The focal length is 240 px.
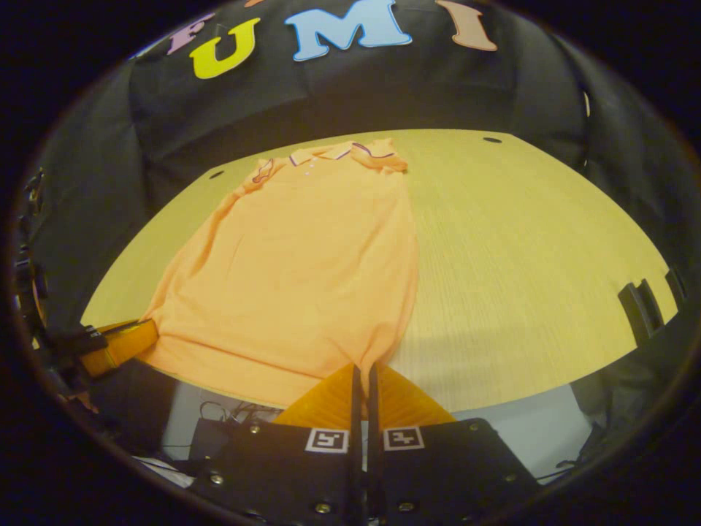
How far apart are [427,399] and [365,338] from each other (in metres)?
0.076

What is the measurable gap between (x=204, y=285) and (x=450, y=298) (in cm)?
25.6

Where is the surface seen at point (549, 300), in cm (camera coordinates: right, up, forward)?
(16.9, -3.5, 14.4)

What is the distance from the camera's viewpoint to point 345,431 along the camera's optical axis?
0.064 metres

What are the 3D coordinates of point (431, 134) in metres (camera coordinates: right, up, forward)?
(0.224, 0.418, 0.548)

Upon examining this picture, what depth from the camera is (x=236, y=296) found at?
21.3 centimetres

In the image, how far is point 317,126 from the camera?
0.626 m

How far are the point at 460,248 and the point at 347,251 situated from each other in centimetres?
11.3

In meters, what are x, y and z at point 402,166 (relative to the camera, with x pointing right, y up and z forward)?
(0.084, 0.180, 0.351)

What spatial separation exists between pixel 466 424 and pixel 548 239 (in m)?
0.245

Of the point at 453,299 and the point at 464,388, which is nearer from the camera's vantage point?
the point at 464,388

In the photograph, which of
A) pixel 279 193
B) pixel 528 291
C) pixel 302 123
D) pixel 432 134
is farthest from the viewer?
pixel 302 123

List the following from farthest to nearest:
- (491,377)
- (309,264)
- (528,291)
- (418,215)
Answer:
(418,215) → (309,264) → (528,291) → (491,377)

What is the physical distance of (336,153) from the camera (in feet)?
1.581

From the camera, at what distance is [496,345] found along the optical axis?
0.134 metres

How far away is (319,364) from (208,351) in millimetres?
104

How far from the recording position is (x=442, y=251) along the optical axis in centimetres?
21.2

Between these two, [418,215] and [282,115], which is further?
[282,115]

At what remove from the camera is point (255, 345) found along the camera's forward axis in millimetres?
167

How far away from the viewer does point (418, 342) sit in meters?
0.152

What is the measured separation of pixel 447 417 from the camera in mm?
73

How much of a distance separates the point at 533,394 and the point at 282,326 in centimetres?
20.2

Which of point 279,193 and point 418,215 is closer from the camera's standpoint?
point 418,215
